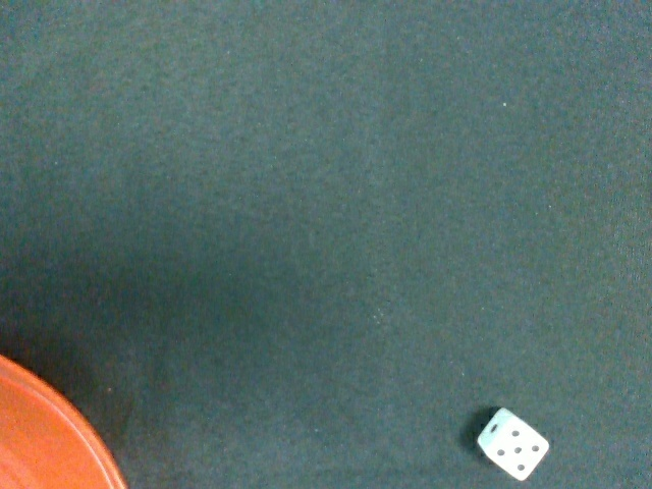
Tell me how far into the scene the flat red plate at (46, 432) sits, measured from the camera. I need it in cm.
22.7 cm
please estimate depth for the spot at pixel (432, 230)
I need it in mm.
229 mm
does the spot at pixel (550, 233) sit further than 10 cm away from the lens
yes
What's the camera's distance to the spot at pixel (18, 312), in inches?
9.1 in
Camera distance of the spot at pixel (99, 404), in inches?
9.1 in
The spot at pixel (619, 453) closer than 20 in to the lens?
yes
